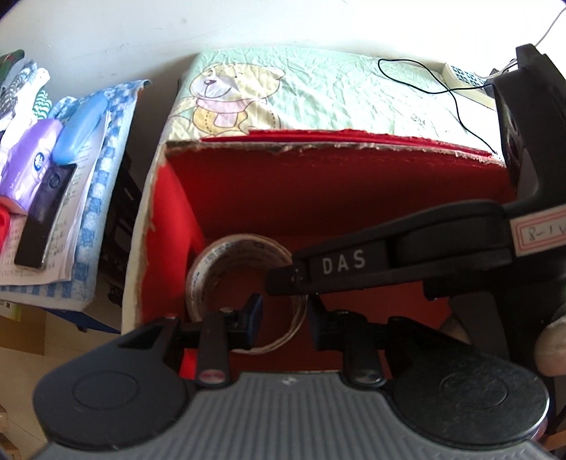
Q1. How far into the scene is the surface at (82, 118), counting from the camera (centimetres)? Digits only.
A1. 29.8

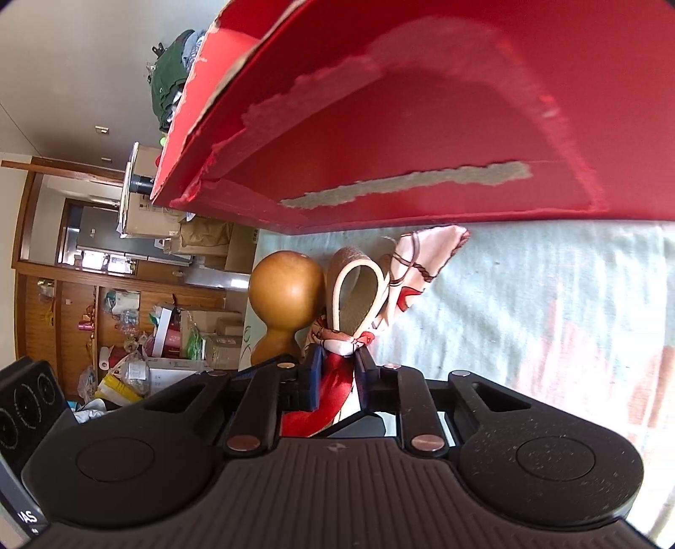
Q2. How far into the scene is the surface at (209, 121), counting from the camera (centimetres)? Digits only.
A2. 9.0

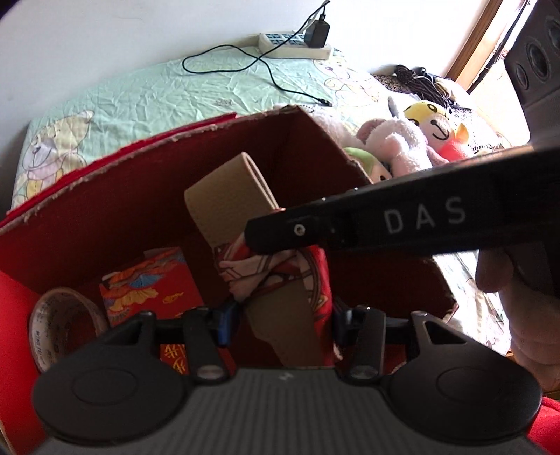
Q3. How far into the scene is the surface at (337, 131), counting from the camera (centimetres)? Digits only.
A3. 28.4

